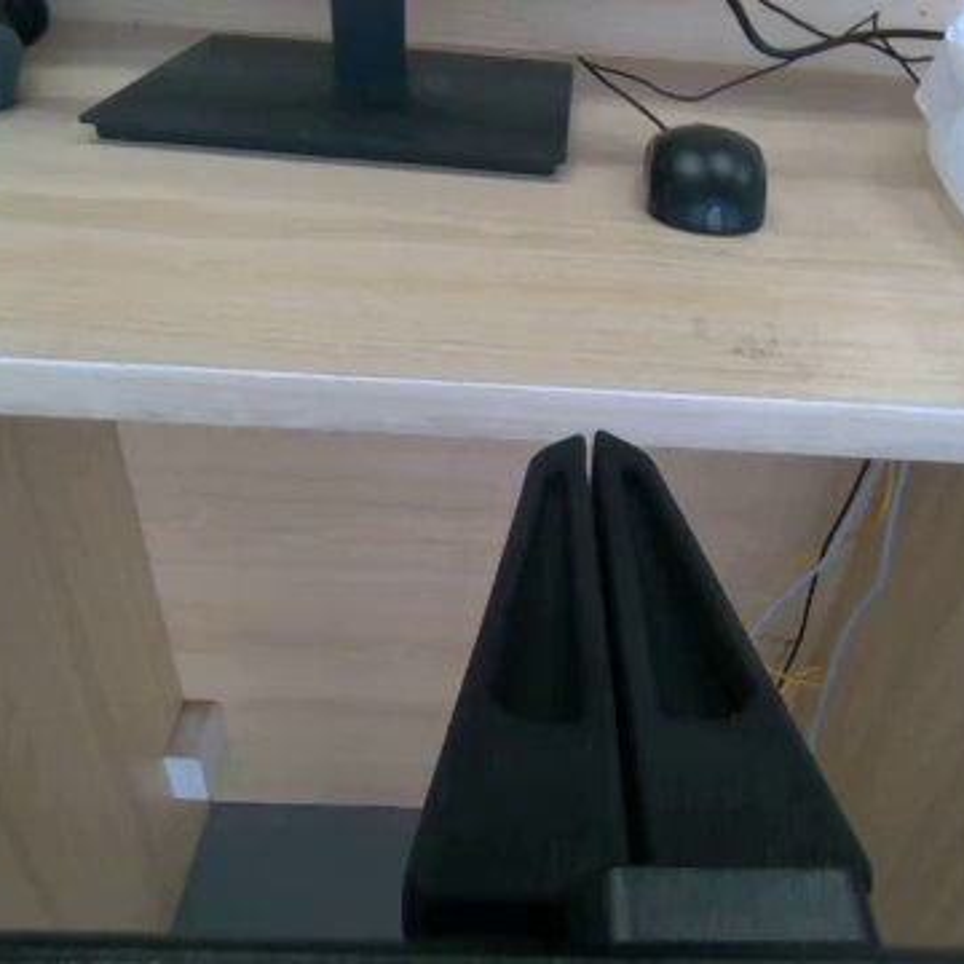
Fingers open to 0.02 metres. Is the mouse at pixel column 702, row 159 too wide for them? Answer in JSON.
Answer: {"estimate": true}
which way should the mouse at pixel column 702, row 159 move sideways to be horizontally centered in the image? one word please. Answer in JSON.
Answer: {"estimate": "left"}
